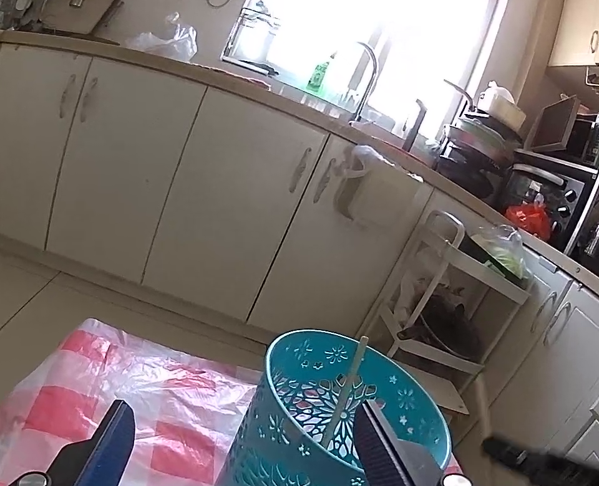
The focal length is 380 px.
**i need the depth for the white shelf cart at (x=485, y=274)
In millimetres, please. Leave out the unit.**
990

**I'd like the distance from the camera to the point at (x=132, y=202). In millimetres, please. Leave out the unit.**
1093

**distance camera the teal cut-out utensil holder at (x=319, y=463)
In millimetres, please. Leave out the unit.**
158

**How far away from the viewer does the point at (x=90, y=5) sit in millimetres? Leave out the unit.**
1205

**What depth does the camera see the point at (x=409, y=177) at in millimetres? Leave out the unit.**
1008

